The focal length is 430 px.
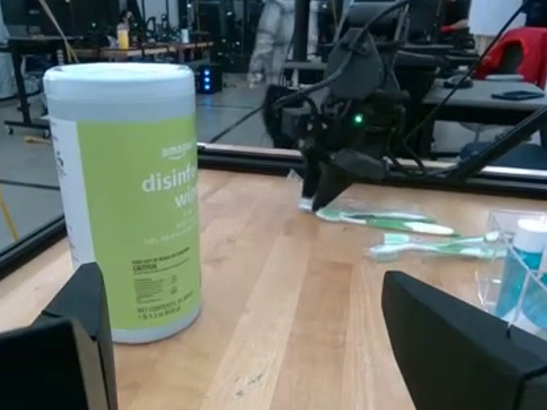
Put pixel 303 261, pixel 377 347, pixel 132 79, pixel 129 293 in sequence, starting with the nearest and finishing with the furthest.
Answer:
1. pixel 132 79
2. pixel 129 293
3. pixel 377 347
4. pixel 303 261

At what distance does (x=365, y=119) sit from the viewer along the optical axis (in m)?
0.520

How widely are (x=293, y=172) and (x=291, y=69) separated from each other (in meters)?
0.717

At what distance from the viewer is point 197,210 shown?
34.5 centimetres

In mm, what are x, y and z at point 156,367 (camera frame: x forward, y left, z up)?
(322, 90, -125)

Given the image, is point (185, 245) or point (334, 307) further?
point (334, 307)

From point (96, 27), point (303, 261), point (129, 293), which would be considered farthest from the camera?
point (96, 27)

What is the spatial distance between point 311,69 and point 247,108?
3.913 metres

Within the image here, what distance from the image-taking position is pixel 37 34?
3827mm

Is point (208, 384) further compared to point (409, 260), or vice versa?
point (409, 260)

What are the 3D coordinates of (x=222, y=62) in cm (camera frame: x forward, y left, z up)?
(498.1, 60.5, 165.9)

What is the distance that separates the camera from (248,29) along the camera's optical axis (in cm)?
481.3

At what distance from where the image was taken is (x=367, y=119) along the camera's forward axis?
1.720 feet

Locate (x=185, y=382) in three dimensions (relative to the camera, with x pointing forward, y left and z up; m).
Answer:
(0.308, 0.065, -0.131)

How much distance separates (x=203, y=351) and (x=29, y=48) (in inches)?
175.21

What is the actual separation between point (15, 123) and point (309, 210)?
4808mm

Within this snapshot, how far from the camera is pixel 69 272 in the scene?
43.9 cm

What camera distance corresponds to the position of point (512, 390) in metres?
0.062

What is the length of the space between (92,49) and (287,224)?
4363 millimetres

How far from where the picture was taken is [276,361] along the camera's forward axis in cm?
33.2

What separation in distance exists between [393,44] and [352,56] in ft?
0.228

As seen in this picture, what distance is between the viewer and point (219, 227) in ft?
1.825

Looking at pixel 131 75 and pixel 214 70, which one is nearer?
pixel 131 75
